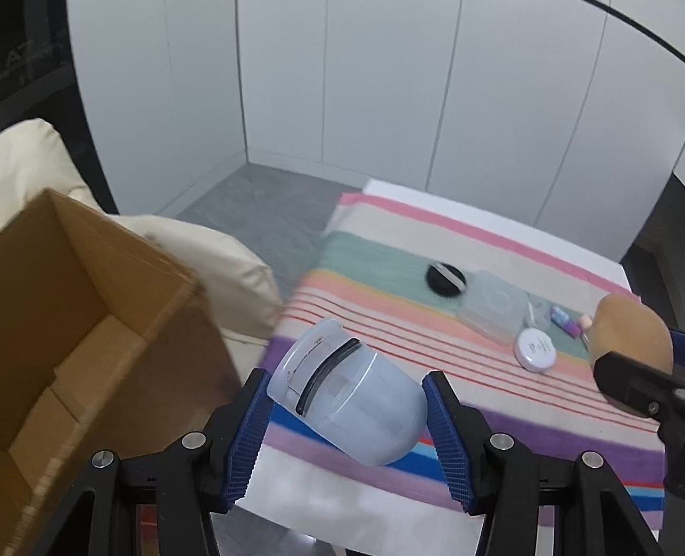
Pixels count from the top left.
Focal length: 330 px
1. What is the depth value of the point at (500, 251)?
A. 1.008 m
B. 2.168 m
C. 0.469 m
C
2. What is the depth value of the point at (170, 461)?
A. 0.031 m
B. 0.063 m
B
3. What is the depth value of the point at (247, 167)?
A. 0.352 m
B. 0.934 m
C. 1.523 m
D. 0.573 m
C
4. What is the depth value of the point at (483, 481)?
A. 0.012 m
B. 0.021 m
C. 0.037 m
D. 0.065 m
D
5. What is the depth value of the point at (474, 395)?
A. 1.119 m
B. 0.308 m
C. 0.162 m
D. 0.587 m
B
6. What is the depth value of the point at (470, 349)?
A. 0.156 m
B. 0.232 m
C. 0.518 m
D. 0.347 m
D
